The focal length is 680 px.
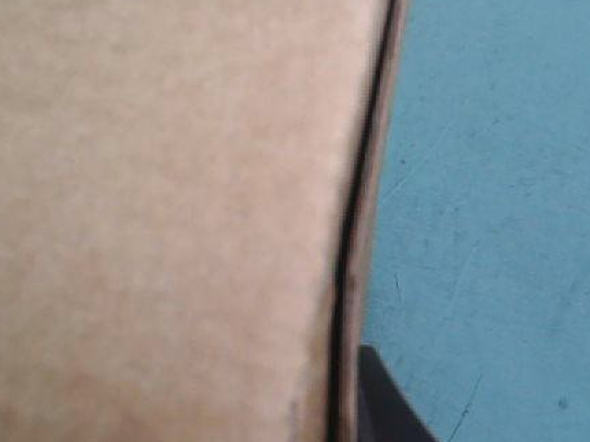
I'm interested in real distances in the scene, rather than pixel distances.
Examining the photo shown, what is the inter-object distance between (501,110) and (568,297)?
8.7cm

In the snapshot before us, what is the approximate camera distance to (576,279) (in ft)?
0.89

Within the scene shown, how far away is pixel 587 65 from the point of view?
1.003 ft

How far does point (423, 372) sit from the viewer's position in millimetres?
262

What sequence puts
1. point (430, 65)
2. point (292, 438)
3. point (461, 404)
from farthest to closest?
point (430, 65), point (461, 404), point (292, 438)

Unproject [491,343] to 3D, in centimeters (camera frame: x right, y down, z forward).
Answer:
(7.7, 4.8, 26.5)

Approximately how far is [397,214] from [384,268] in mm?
24

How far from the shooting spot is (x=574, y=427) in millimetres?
253

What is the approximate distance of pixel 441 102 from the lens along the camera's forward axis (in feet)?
0.99

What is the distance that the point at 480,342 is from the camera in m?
0.27

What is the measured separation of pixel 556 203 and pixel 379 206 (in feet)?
0.24

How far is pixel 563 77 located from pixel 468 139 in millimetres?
54

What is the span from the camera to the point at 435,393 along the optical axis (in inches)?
10.19

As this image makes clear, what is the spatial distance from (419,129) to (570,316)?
0.10m

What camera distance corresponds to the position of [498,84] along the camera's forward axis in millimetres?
304

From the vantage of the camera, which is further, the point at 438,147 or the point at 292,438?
the point at 438,147

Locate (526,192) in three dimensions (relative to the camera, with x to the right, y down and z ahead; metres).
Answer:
(0.098, -0.012, 0.286)

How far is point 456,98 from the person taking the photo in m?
0.30

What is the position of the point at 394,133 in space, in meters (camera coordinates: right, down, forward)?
(0.044, -0.038, 0.298)

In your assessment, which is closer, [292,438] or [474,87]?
[292,438]

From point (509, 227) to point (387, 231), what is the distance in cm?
5.1

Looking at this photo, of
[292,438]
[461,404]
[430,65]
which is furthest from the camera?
[430,65]
